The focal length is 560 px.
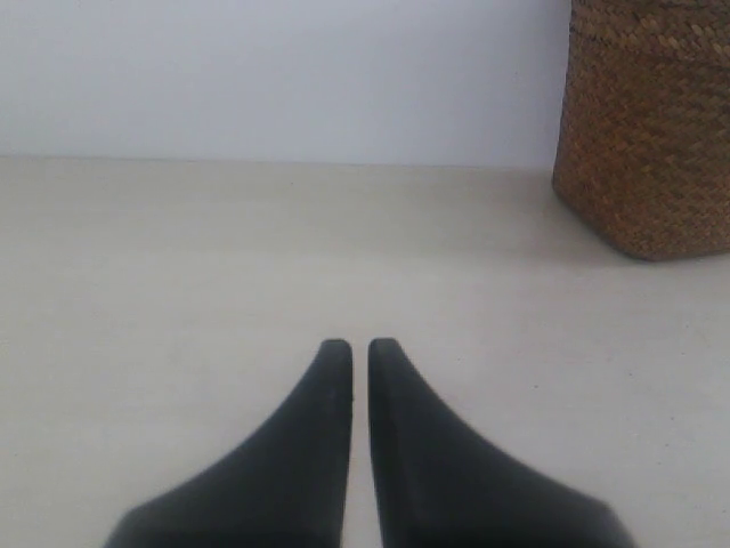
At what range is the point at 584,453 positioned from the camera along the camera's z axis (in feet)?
1.082

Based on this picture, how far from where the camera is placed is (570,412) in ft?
1.166

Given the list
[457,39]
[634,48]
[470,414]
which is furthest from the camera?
[457,39]

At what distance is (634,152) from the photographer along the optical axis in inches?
18.02

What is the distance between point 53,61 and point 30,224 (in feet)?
0.650

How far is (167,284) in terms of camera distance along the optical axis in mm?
463

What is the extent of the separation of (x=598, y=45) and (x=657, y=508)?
1.111 ft

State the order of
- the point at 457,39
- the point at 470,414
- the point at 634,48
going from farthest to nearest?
the point at 457,39 > the point at 634,48 > the point at 470,414

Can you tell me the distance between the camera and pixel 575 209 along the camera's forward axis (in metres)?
0.548

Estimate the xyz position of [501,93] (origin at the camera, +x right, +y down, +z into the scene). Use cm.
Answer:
(15.3, -17.2, 62.3)

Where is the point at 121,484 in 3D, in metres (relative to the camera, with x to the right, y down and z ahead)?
(-0.130, 0.127, 0.306)

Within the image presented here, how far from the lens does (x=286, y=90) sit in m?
0.629

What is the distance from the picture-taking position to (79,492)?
0.302 meters

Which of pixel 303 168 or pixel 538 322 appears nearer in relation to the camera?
pixel 538 322

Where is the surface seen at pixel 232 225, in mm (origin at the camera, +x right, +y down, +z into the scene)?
(-127, -23, 546)

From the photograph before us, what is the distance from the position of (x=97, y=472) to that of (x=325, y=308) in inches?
7.41

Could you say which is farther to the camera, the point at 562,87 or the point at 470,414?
the point at 562,87

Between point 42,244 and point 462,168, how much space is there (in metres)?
0.447

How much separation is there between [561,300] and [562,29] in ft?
0.987

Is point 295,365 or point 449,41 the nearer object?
point 295,365

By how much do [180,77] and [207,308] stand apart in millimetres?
312

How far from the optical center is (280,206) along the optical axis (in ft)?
1.910

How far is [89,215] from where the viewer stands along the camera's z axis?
1.834ft
